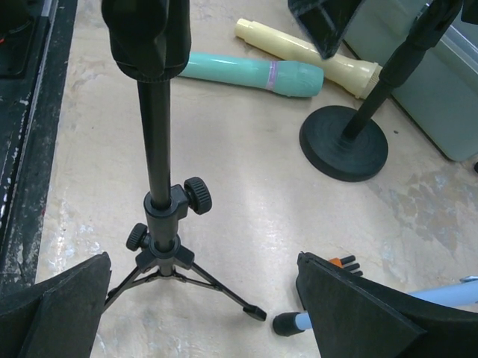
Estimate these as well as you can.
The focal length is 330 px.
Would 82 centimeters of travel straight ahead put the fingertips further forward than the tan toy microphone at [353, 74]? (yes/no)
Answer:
yes
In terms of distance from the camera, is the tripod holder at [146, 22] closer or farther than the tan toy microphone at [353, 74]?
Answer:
closer
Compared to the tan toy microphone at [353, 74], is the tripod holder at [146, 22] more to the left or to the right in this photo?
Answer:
left
